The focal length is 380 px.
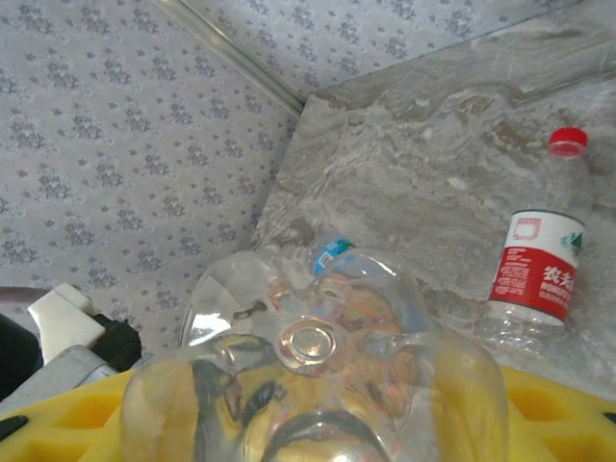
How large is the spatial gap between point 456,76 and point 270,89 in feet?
1.45

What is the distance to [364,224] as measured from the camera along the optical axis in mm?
580

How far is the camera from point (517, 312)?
0.33 m

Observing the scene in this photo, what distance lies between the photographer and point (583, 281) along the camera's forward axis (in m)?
0.35

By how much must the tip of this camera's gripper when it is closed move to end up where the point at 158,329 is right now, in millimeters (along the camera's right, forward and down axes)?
(-300, 647, 159)

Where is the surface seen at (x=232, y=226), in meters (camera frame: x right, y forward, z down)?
(-0.171, 0.835, -0.011)

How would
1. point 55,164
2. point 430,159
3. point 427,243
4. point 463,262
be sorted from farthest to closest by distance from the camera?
point 55,164
point 430,159
point 427,243
point 463,262

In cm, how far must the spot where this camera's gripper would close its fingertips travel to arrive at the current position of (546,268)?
30.3

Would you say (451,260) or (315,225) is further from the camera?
(315,225)

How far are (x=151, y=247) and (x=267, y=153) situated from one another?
1.104 feet

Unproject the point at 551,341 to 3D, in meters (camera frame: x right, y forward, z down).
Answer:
(0.226, 0.346, 0.102)

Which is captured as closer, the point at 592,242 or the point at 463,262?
the point at 592,242

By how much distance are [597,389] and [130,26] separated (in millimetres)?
838

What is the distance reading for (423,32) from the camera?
597 mm

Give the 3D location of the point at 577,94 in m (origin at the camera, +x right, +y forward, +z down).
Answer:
(0.305, 0.422, -0.155)

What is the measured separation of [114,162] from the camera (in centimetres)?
67.1

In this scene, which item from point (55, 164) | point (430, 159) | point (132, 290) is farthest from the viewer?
point (132, 290)

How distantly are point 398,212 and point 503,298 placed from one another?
230 mm

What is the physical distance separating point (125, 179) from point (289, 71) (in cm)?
41.4

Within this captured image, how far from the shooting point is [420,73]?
629 millimetres

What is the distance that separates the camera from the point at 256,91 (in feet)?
2.79

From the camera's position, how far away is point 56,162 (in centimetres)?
61.5

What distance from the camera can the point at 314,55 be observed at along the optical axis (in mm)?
745

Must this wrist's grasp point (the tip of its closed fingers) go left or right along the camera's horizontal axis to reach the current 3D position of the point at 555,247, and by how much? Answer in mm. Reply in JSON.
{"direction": "right", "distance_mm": 211}

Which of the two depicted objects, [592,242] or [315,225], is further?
[315,225]

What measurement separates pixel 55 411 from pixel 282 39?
0.78 m

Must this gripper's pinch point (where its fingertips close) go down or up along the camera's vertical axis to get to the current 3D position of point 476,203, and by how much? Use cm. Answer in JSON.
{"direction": "up", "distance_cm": 7.0}
